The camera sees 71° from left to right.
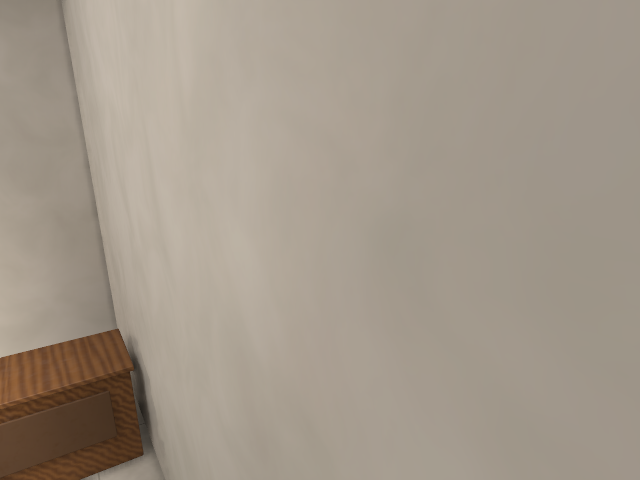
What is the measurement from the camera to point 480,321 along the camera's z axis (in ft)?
1.122

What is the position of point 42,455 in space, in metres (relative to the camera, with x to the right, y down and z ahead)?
(-1.386, 1.076, 2.249)

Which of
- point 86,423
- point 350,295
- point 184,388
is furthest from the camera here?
point 86,423

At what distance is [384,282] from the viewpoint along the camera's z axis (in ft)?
1.436

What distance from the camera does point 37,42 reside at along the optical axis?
283.5cm

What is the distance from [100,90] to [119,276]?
1.122 m

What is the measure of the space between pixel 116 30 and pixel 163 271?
77.1cm

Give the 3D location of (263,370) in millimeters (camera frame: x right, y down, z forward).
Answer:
(-98, 226, 779)

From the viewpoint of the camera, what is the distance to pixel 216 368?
3.464 feet

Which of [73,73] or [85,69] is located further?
[73,73]

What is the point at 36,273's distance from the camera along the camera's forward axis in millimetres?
3100

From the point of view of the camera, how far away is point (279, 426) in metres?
0.758

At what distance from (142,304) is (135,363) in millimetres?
920

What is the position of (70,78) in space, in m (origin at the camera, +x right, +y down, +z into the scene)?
(-1.643, -1.064, 2.965)

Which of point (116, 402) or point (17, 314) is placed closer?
point (116, 402)

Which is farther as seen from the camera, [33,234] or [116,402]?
[33,234]

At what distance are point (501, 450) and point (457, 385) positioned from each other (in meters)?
0.056

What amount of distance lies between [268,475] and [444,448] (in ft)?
1.843

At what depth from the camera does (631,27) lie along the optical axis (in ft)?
0.740

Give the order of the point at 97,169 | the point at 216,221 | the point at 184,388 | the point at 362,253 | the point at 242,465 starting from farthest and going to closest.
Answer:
the point at 97,169, the point at 184,388, the point at 242,465, the point at 216,221, the point at 362,253

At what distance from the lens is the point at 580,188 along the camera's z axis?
261 millimetres

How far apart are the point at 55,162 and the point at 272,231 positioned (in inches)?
116.86

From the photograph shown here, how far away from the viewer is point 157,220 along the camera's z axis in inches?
53.77
